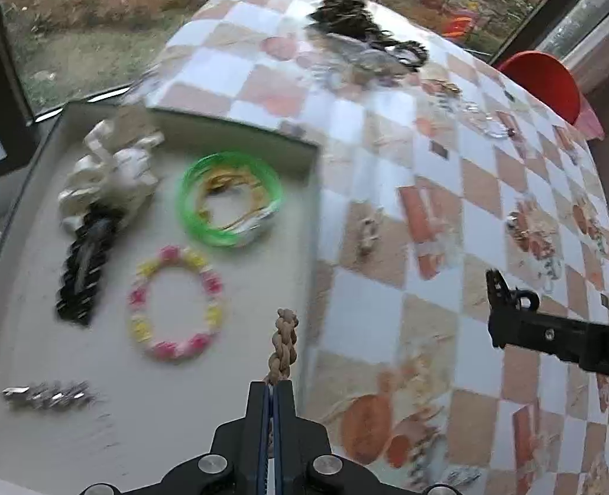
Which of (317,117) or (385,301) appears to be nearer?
(385,301)

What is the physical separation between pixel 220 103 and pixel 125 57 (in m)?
1.350

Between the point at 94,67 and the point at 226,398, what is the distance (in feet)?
5.050

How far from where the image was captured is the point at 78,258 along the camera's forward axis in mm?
203

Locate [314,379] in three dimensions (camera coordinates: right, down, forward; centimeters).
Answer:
(0.8, 9.2, 24.5)

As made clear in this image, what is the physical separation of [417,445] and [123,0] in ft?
6.517

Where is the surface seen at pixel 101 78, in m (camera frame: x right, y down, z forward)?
(-0.781, -0.711, 1.189)

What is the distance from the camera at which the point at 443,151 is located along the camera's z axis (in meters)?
0.394

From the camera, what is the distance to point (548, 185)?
464 mm

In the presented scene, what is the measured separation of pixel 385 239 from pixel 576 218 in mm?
397

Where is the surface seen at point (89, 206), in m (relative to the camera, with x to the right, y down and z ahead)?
(-0.142, -0.032, 0.213)

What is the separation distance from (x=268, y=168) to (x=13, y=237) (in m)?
0.205

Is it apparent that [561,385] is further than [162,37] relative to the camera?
No

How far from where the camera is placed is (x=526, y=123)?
523mm

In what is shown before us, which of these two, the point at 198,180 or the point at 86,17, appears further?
the point at 86,17

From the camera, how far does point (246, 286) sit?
9.91 inches

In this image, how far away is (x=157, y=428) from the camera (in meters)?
0.194

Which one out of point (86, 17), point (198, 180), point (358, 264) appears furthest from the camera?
point (86, 17)

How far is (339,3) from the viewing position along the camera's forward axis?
0.402 metres

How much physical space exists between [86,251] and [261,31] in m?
0.333

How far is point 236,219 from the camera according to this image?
10.62 inches

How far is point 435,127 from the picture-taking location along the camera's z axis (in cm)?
41.0

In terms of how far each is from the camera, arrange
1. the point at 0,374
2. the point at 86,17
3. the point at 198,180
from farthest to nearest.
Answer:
the point at 86,17
the point at 198,180
the point at 0,374
